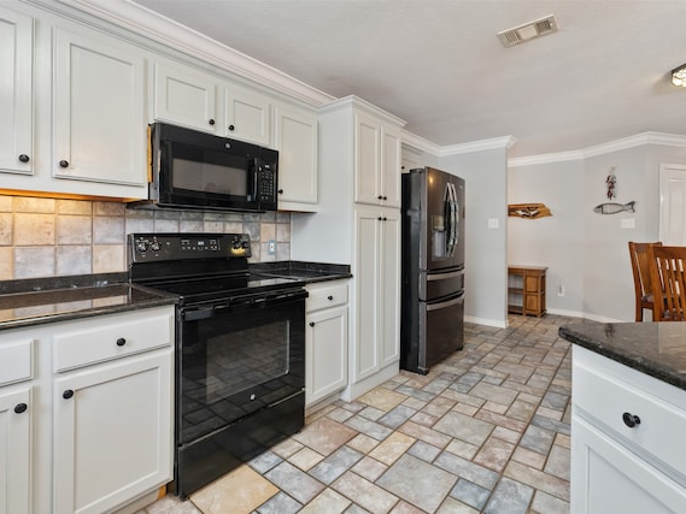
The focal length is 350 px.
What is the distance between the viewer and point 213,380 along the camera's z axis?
1.70m

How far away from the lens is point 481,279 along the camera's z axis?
457 cm

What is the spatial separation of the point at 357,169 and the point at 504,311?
3.02 meters

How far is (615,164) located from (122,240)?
5480 mm

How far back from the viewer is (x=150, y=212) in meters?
2.10

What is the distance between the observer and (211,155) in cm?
200

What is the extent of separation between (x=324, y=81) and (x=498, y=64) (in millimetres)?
1268

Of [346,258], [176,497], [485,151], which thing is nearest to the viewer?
[176,497]

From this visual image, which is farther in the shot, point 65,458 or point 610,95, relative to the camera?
point 610,95

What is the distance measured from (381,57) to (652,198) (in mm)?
3988

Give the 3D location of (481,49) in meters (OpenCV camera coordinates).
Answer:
(0.91, -1.35, 2.28)

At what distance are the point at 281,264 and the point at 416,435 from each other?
1.54 m

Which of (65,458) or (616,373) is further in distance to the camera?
(65,458)

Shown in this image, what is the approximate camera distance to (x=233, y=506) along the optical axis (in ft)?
5.12

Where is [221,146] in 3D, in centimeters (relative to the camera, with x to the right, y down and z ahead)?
(-70, -64, 204)

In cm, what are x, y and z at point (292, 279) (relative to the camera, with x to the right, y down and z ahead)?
(-30, 14, 213)

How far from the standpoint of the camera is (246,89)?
86.8 inches

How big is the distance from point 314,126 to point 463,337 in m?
2.63

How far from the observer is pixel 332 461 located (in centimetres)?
186

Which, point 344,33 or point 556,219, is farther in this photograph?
point 556,219

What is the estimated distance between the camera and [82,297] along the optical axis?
155 centimetres

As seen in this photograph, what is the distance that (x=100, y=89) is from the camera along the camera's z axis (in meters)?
1.64

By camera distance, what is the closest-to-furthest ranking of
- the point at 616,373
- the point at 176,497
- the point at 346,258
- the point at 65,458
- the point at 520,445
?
the point at 616,373 → the point at 65,458 → the point at 176,497 → the point at 520,445 → the point at 346,258
